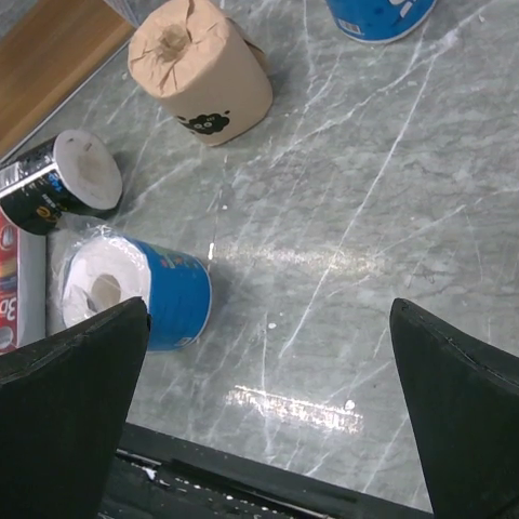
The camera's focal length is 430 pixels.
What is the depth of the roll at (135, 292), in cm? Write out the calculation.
Physical span ~ 14.5 cm
Endpoints: (65, 273), (209, 313)
Span in pixels = sqrt((209 - 65)**2 + (313 - 273)**2) = 149 px
Distance = focal length * physical span / span in pixels = 430 * 14.5 / 149 = 41.8 cm
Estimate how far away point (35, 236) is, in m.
0.558
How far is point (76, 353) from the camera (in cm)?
9.9
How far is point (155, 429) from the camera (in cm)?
46.6
